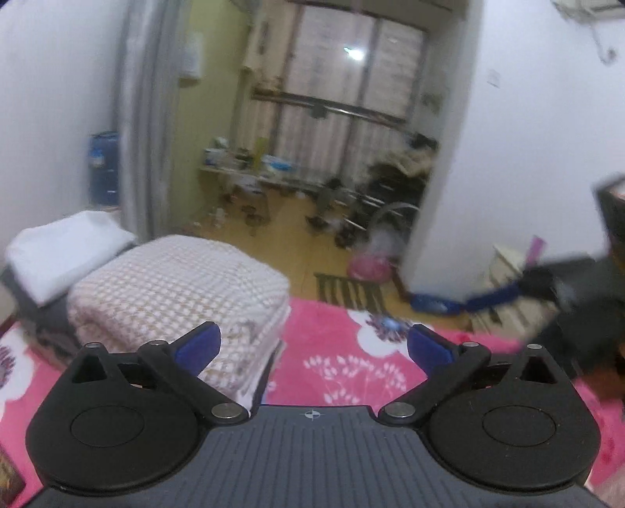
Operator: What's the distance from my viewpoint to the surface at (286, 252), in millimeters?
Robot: ~1905 millimeters.
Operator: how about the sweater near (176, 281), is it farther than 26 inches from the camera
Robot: No.
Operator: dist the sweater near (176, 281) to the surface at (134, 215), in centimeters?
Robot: ~123.4 centimeters.
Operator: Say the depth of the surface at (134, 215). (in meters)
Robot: ~1.293 meters.
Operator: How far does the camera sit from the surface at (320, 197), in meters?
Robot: ~2.090 meters.
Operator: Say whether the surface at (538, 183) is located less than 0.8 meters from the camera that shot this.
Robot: No.
